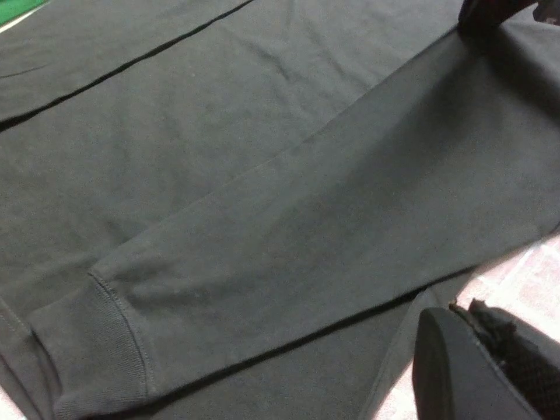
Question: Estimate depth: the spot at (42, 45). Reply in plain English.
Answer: The estimated depth of the spot at (42, 45) from the camera is 20.1 in.

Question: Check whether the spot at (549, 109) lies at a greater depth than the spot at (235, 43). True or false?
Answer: False

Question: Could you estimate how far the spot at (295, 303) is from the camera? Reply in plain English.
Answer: The spot at (295, 303) sits 13.7 in from the camera.

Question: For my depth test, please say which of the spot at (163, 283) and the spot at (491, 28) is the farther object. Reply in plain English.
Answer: Between the spot at (163, 283) and the spot at (491, 28), the greater distance from the camera belongs to the spot at (491, 28).

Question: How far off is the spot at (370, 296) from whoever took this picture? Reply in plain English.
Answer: The camera is separated from the spot at (370, 296) by 13.7 in.

